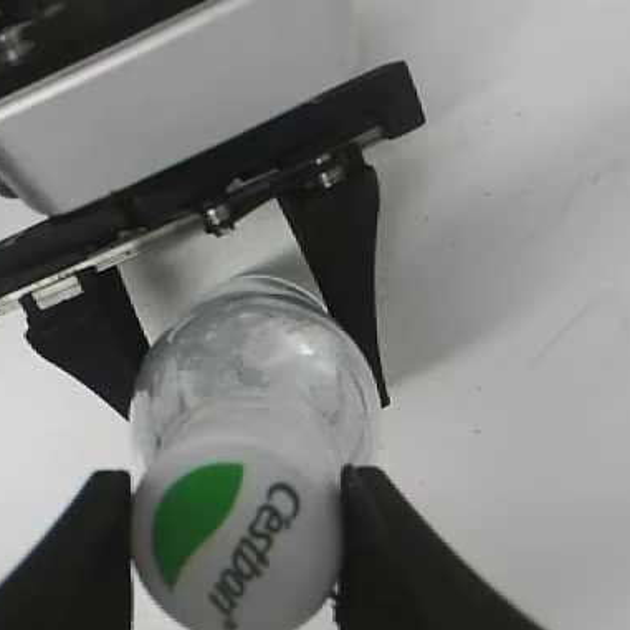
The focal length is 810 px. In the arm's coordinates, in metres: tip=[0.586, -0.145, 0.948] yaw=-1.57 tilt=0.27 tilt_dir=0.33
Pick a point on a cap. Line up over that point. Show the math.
Cap: at (235, 548)
Going straight down, the gripper lands at: (239, 536)
Error right in the image ≈ 0.001 m
Error up in the image ≈ 0.005 m
Image right, in the arm's axes = (cos(yaw), sin(yaw)) = (cos(-1.57), sin(-1.57)) = (0.001, -1.000)
Image up, in the arm's axes = (-sin(yaw), cos(yaw)) = (1.000, 0.001)
Move = error right * image right + error up * image up = 0.001 * (0.001, -1.000) + 0.005 * (1.000, 0.001) = (0.005, -0.001) m
Target = tip + move = (0.586, -0.145) + (0.005, -0.001) = (0.591, -0.146) m
Length of the move = sqrt(0.005^2 + (-0.001)^2) = 0.005 m
Lined up already (within 0.02 m)? 0.005 < 0.02, so yes
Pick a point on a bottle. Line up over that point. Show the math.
Bottle: at (252, 372)
Going straight down, the gripper lands at: (239, 536)
Error right in the image ≈ 0.000 m
Error up in the image ≈ 0.019 m
Image right, in the arm's axes = (cos(yaw), sin(yaw)) = (cos(-1.57), sin(-1.57)) = (0.001, -1.000)
Image up, in the arm's axes = (-sin(yaw), cos(yaw)) = (1.000, 0.001)
Move = error right * image right + error up * image up = 0.000 * (0.001, -1.000) + 0.019 * (1.000, 0.001) = (0.019, 0.000) m
Target = tip + move = (0.586, -0.145) + (0.019, 0.000) = (0.605, -0.145) m
Length of the move = sqrt(0.019^2 + 0.000^2) = 0.019 m
Lined up already (within 0.02 m)? 0.019 < 0.02, so yes
